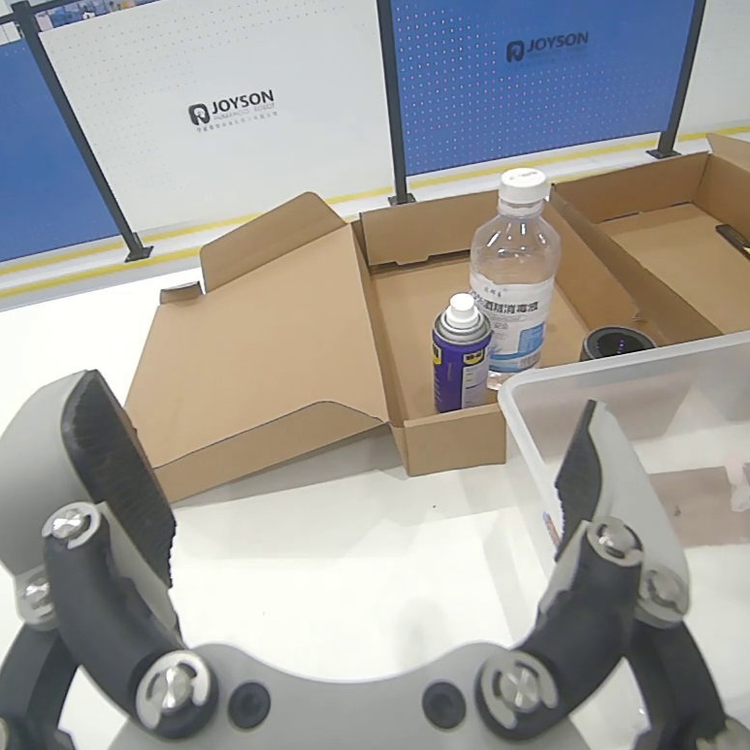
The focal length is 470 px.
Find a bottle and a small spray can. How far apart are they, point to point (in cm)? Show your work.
Bottle: at (517, 251), depth ≈ 31.8 cm
Small spray can: at (461, 330), depth ≈ 32.9 cm
Gap across the image ≈ 6.5 cm
Depth gap = 32.9 - 31.8 = 1.1 cm
Distance = √(gap across the image² + depth gap²) = √(6.5² + 1.1²) = 6.6 cm
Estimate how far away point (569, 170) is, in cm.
240.7
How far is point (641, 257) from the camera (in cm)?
52.0
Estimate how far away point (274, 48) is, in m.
2.00
